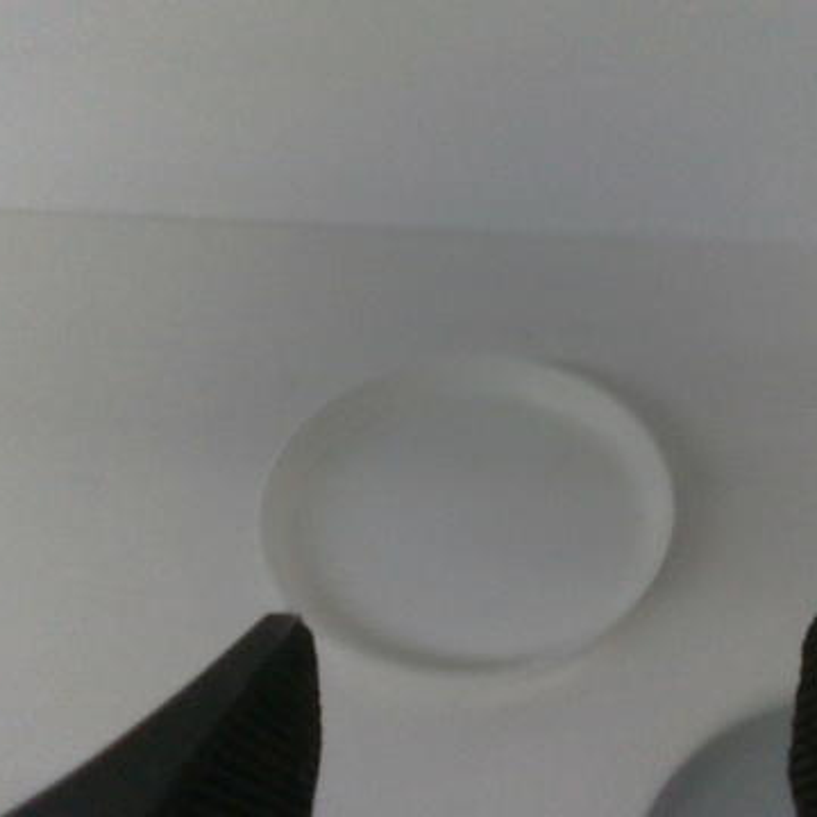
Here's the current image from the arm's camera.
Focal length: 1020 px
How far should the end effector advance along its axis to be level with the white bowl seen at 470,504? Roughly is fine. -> 33 cm
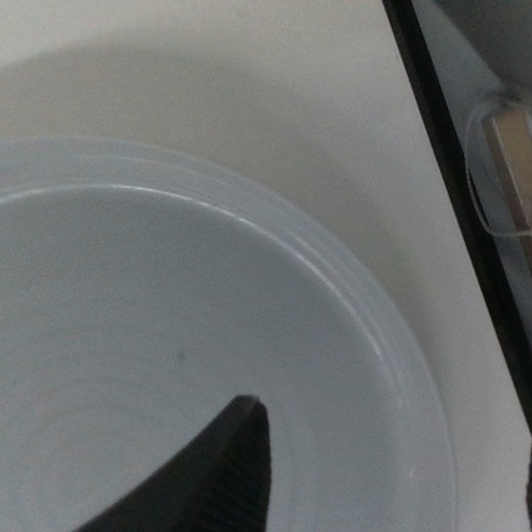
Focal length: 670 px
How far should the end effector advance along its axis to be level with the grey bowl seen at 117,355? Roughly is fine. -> 6 cm
